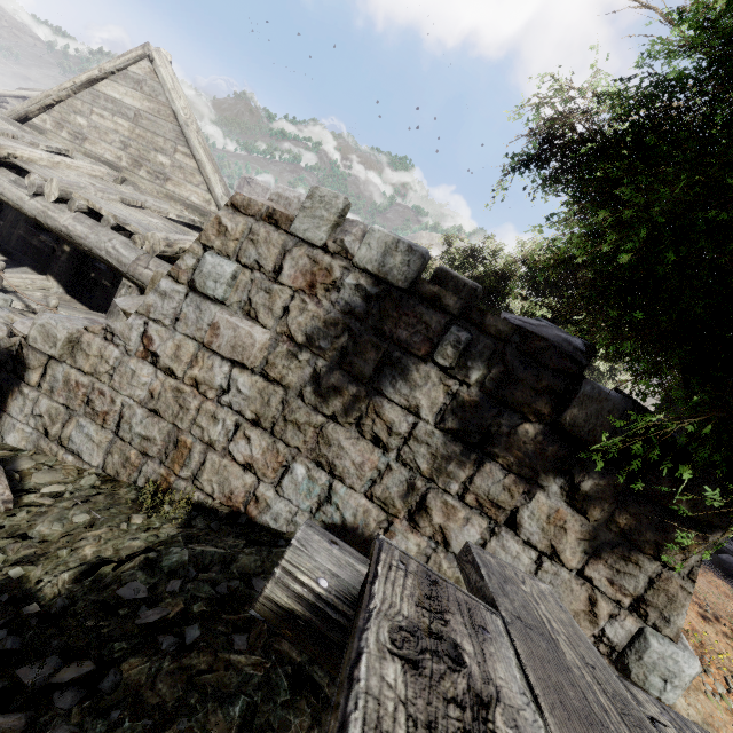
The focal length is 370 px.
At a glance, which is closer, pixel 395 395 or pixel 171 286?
pixel 395 395

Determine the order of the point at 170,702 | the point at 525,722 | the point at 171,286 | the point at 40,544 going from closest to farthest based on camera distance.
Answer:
the point at 525,722
the point at 170,702
the point at 40,544
the point at 171,286

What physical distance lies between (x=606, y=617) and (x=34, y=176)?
1044 cm

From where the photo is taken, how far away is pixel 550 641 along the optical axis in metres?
1.25

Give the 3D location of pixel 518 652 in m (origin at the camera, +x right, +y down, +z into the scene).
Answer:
(0.44, 0.83, 1.06)

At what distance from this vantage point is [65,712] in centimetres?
175

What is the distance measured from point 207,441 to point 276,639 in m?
1.73

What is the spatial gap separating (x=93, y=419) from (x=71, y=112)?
34.4 ft

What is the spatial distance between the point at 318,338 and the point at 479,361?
1.34m

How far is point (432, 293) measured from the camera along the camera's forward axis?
291 centimetres

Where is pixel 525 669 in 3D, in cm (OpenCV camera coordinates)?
(43, 83, 100)

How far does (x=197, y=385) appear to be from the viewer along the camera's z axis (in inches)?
135

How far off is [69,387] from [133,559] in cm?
213

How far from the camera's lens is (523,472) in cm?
280

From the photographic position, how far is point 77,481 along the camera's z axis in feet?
11.5

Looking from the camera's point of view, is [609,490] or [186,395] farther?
[186,395]

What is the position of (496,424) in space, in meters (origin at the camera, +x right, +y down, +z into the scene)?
(1.01, 0.45, 2.83)

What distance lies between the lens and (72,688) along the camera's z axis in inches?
72.1

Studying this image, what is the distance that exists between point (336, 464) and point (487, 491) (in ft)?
4.09

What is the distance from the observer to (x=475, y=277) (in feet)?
57.0

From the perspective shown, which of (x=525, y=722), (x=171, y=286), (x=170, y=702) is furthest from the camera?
(x=171, y=286)

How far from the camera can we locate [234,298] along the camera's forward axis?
332 centimetres

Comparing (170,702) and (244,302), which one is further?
(244,302)
